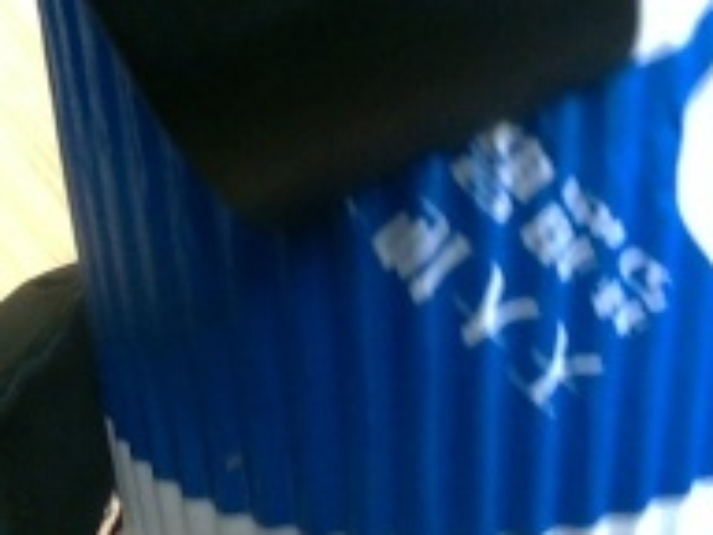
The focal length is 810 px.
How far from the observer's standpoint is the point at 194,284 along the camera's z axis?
55 millimetres

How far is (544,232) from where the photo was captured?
0.153 feet

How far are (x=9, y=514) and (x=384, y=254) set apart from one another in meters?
0.041

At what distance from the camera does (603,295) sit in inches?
1.90

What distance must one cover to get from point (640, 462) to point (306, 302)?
0.96 inches

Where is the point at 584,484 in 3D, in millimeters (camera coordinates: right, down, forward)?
(15, 14, 52)

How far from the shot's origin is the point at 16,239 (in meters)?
0.180

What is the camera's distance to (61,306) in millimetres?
80

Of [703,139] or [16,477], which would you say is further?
[16,477]

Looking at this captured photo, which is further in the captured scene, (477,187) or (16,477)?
(16,477)

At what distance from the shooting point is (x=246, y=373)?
5.4 cm

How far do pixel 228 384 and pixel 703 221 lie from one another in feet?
0.107

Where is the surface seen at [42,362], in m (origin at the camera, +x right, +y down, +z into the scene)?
(-0.027, 0.008, 0.072)

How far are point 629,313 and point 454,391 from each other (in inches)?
0.46

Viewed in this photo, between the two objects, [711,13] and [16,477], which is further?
[16,477]

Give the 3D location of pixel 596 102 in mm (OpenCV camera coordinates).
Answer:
(13, -9, 44)

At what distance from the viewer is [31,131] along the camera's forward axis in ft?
0.676

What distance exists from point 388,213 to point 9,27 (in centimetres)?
21.7

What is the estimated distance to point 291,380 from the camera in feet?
0.172

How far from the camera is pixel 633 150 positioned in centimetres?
4.6
